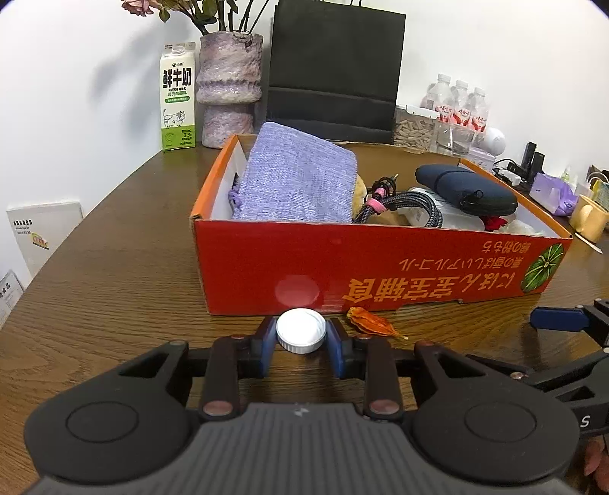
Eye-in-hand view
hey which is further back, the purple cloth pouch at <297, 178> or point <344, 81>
I think point <344, 81>.
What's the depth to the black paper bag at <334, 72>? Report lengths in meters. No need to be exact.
Approximately 0.46 meters.
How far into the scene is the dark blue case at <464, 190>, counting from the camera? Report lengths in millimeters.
I'd estimate 224 millimeters.
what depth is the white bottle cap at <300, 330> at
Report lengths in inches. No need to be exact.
That's 6 inches.
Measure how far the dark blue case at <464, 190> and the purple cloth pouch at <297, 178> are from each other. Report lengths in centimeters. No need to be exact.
Around 15 centimeters.
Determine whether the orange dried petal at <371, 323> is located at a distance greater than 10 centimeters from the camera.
yes
